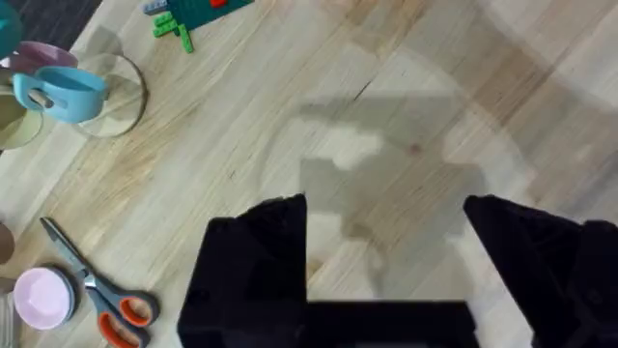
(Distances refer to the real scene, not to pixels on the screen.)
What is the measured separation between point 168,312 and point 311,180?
9.50 inches

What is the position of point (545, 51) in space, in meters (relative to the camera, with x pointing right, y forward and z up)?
(0.237, 0.348, 0.125)

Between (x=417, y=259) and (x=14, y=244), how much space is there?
51.2 centimetres

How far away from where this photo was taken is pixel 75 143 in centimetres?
44.3

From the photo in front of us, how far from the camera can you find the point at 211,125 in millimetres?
411

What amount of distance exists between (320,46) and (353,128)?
9.7 centimetres

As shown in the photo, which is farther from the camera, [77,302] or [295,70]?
[77,302]

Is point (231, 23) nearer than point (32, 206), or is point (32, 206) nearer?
point (231, 23)

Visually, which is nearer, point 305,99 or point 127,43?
point 305,99

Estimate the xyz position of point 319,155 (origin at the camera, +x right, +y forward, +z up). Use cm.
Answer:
(1.4, 39.1, 2.5)

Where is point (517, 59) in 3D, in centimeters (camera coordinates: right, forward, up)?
(21.2, 35.3, 11.8)

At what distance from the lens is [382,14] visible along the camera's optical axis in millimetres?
373

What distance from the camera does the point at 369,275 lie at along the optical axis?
0.388 meters

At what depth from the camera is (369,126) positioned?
0.380 meters

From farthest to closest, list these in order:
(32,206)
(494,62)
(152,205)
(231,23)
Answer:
(32,206) > (152,205) > (231,23) > (494,62)

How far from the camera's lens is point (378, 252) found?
1.263 ft

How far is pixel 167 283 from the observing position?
43.0cm

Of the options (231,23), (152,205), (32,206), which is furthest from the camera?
(32,206)

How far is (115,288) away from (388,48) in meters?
0.431

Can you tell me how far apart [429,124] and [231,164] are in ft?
0.735

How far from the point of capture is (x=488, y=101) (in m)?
0.359

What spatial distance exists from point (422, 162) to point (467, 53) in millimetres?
119

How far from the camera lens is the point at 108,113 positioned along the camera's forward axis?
424mm
